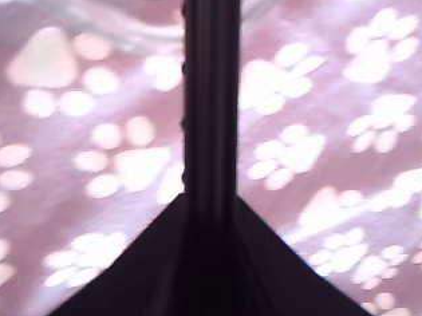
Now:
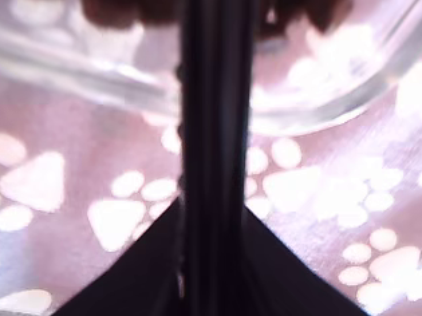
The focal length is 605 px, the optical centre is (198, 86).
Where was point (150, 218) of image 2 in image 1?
[0, 187]
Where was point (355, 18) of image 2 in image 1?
hidden
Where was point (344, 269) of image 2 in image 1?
hidden
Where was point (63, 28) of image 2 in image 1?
out of view
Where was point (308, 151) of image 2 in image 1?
[160, 131]
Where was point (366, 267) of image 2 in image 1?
hidden
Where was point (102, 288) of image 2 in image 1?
on the gripper
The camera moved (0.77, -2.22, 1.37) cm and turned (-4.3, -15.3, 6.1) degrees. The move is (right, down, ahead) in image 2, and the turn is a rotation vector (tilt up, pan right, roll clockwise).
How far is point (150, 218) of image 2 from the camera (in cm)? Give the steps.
In image 1: (0, 187)
Lens distortion: small
With the camera's turn undone = (0, 187) rotated by (4.3, 15.3, -6.1) degrees = (178, 148)
Parallax in y = 148 − 218 = -70 px
Pixels from centre = 148 − 86 = 62 px
Depth = (focal length × move down − pixels from centre × move ahead) ÷ parallax = (605 × (-2.22) − 62 × 1.37) ÷ (-70) = (-1343.1 − 84.94) ÷ (-70) = -1428.04 ÷ (-70) = 20.4 cm
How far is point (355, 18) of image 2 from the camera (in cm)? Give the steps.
In image 1: hidden, so can't triangulate
Depth ≈ 16.8 cm
